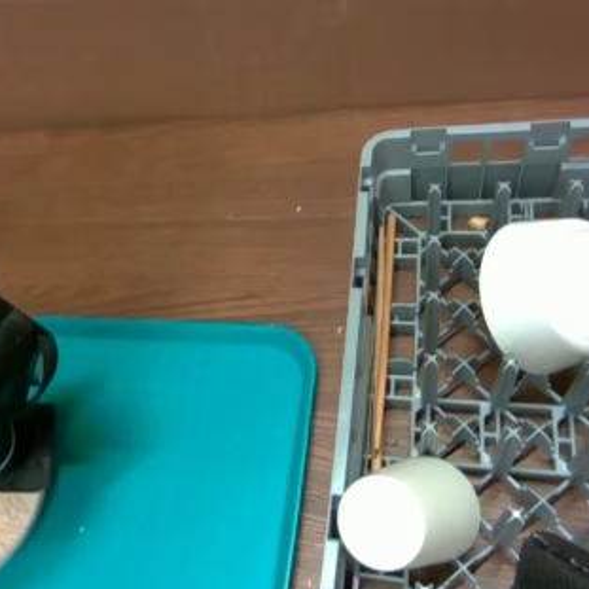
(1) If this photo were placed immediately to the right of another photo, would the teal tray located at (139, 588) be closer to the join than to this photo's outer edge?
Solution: yes
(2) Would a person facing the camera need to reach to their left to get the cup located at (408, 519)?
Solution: yes
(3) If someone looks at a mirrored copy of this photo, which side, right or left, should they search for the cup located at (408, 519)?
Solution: left
